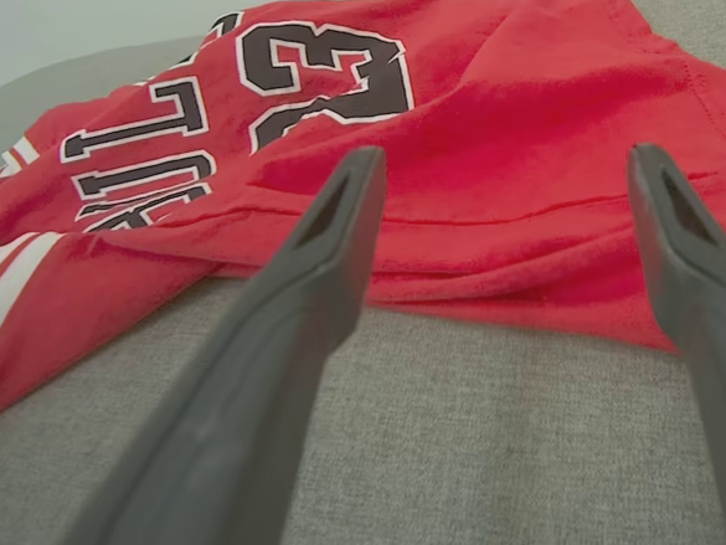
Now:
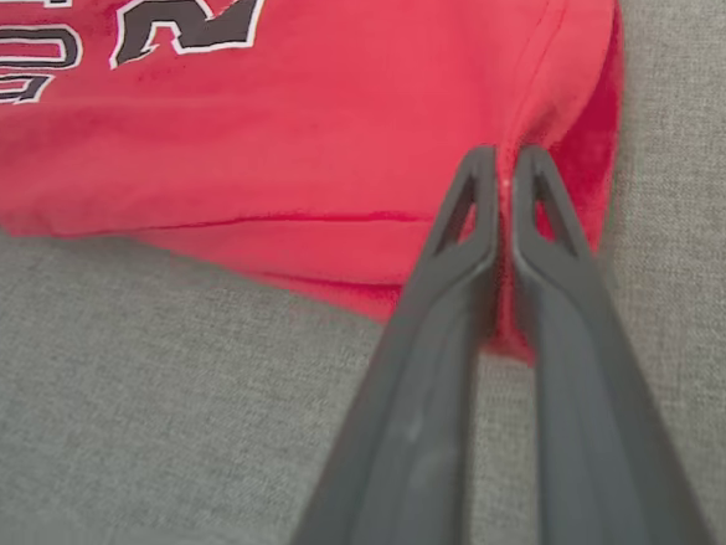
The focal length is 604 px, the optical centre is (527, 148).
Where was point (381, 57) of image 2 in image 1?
[441, 213]
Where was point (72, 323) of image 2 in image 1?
hidden
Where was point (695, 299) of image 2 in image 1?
out of view
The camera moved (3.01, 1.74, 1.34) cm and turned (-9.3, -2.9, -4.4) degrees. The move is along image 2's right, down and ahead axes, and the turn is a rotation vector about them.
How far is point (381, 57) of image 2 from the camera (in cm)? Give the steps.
In image 1: (441, 213)
Lens distortion: small
With the camera's turn undone = (441, 213) rotated by (9.3, 2.9, 4.4) degrees = (471, 109)
Shift in x = 471 - 381 = 90 px
Pixels from centre = 471 - 527 = -56 px
Depth = (focal length * move right - pixels from centre * move ahead) / shift = (604 * 3.01 - (-56) * 1.34) / 90 = (1818.04 - (-75.04)) / 90 = 1893.08 / 90 = 21.0 cm
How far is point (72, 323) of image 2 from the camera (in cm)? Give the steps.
In image 1: hidden, so can't triangulate
Estimated depth: about 18.4 cm
